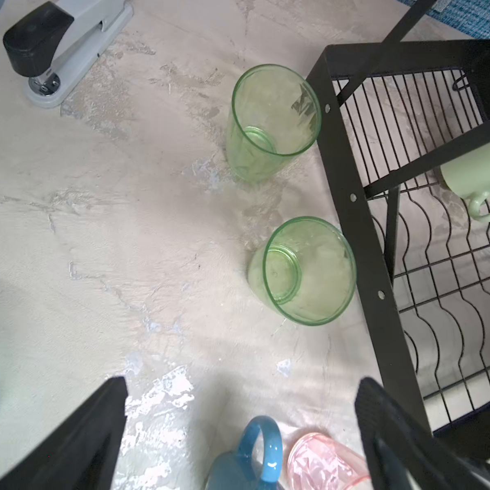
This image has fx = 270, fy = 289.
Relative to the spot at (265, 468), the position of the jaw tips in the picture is higher.
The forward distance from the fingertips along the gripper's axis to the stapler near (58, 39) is 23.7 cm.
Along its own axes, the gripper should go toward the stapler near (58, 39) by 16.7 cm left and 12.7 cm up.
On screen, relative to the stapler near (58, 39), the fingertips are lower.
